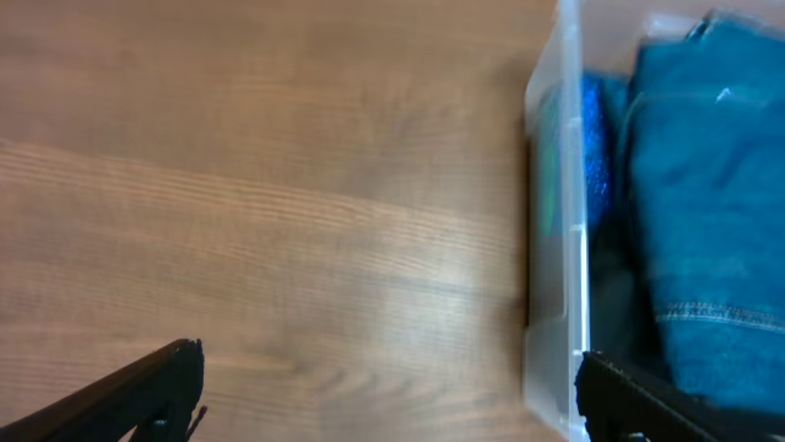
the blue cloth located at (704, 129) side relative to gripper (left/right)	right
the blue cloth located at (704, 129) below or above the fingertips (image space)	above
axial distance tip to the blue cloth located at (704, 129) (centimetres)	24.0
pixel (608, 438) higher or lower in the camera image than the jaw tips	lower
